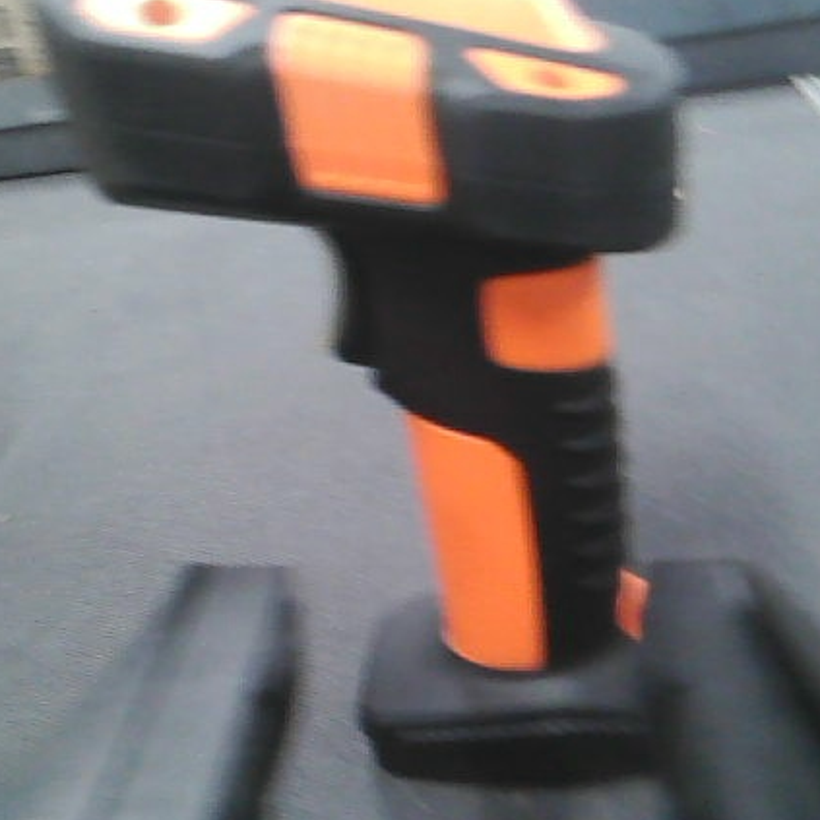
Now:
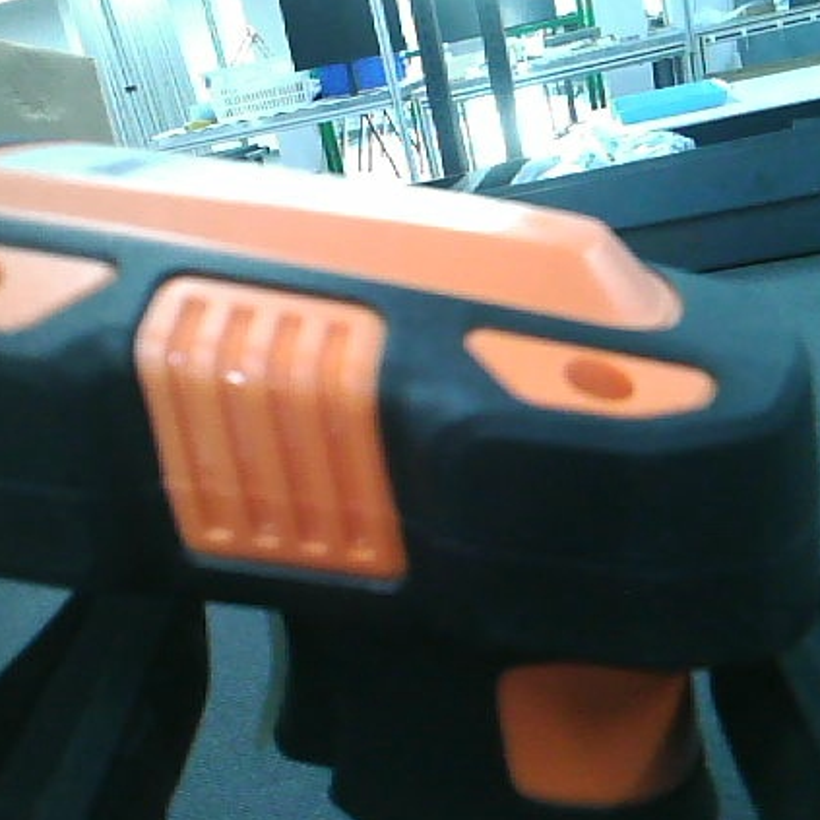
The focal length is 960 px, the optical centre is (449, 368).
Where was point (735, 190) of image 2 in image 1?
[695, 16]
